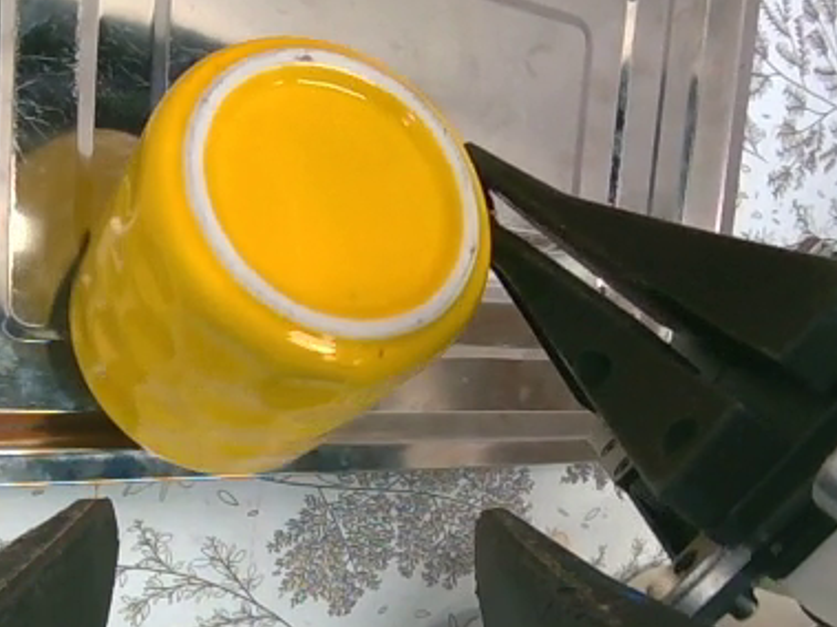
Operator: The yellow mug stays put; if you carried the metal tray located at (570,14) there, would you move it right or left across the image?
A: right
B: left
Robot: B
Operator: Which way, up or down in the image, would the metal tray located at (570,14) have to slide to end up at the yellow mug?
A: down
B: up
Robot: A
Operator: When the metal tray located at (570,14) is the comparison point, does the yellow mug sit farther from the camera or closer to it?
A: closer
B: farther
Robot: A
